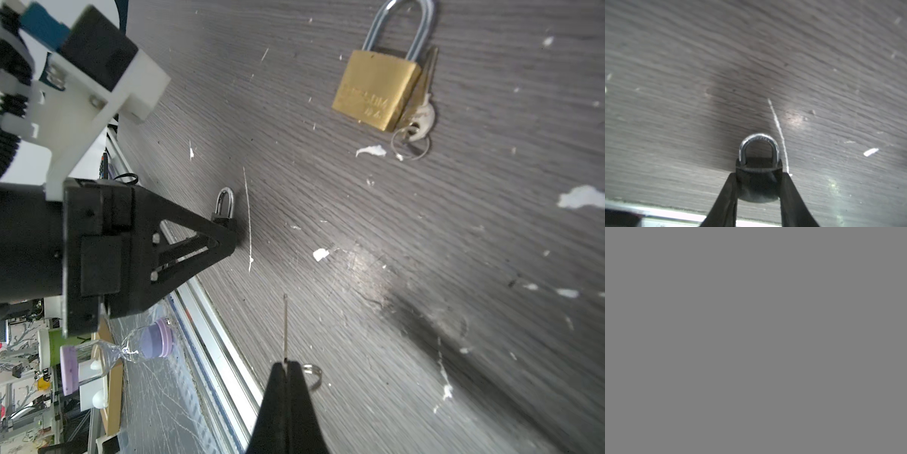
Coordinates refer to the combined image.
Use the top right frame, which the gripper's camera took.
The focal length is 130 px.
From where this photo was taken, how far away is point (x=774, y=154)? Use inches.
4 in
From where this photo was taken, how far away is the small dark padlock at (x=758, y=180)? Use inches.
3 in
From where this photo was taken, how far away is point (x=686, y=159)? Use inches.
4 in
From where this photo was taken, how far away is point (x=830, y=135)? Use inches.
4 in
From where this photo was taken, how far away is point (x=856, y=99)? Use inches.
3 in
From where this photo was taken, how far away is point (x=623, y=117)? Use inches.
3 in
